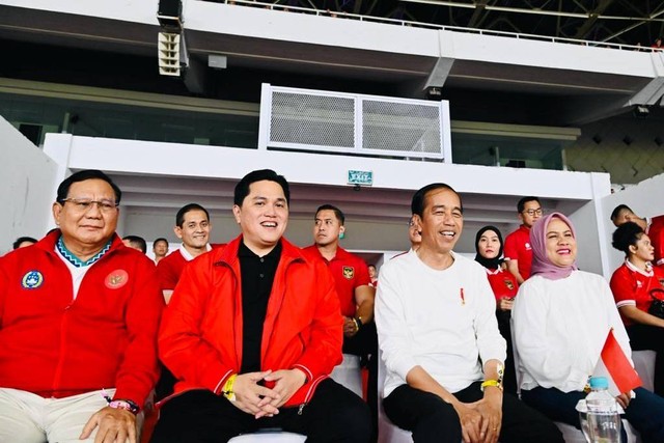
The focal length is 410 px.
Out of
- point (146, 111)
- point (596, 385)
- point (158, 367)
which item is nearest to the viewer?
point (596, 385)

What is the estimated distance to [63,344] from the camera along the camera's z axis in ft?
4.13

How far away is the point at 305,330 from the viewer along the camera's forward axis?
4.63ft

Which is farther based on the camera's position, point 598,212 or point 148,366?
point 598,212

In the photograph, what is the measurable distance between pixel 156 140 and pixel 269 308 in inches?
197

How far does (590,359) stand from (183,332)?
147 centimetres

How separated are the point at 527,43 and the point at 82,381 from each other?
8.42m

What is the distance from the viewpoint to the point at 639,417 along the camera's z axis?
1.40 meters

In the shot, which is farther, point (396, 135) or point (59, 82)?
point (59, 82)

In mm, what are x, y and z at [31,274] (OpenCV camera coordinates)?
(-982, 173, 1325)

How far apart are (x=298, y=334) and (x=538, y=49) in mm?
8003

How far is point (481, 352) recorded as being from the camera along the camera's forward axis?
1489 mm

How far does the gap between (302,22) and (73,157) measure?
4175 millimetres

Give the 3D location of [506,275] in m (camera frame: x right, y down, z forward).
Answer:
(1.22, 0.38, 2.84)

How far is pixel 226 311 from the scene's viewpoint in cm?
133

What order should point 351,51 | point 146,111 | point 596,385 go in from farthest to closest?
point 351,51, point 146,111, point 596,385

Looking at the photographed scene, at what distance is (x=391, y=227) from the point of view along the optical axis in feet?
23.8

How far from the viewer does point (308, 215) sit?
6.86 m

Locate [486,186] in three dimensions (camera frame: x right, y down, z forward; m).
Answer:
(2.31, -0.53, 6.07)

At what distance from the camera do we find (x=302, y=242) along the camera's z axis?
688 cm

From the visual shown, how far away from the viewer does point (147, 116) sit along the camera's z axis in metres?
5.88

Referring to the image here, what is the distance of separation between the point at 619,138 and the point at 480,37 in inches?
208
